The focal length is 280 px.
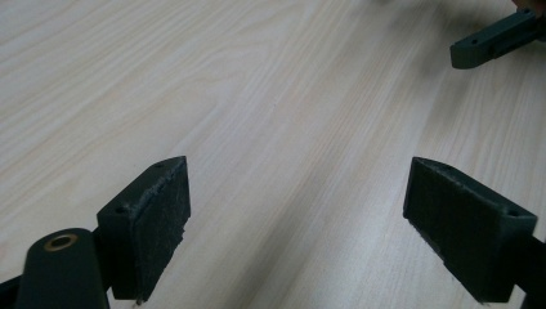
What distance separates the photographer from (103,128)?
0.162m

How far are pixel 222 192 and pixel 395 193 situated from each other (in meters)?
0.102

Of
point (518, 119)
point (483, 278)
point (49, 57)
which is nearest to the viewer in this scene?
point (483, 278)

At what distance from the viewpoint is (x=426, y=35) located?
241 millimetres

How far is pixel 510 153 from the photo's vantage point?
192 mm

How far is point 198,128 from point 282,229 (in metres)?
0.078

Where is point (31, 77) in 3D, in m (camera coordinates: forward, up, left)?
(0.172, 0.048, 0.150)

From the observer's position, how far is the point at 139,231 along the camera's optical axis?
66 millimetres

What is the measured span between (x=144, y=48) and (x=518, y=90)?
28.9 centimetres

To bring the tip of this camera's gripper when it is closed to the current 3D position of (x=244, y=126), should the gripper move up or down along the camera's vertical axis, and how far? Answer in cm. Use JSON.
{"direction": "up", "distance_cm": 2.5}

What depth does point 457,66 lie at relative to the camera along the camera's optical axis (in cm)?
17.4

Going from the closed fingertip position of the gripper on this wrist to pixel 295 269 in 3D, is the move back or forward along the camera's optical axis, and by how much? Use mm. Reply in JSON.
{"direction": "forward", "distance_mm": 27}

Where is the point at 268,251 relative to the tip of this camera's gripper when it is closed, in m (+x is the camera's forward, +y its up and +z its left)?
(0.029, -0.042, 0.012)

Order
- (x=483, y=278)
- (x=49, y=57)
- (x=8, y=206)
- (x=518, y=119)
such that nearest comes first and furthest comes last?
(x=483, y=278), (x=8, y=206), (x=49, y=57), (x=518, y=119)

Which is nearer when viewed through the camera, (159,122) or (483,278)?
(483,278)

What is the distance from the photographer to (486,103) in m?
0.212

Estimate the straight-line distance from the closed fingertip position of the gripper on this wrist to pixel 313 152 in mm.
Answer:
62

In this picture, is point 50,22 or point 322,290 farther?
point 50,22

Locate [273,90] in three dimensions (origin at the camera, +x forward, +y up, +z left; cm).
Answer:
(19.1, 4.4, 0.0)

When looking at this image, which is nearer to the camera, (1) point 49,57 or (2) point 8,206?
(2) point 8,206

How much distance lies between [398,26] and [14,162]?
0.288m

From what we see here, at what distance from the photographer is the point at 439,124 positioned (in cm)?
19.7

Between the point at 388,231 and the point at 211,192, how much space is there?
3.94 inches

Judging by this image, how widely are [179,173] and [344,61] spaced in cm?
16.9

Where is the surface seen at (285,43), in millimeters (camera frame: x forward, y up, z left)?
(215, 86, -9)

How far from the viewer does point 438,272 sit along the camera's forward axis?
14.9cm

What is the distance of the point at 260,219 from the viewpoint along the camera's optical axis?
14.9 centimetres
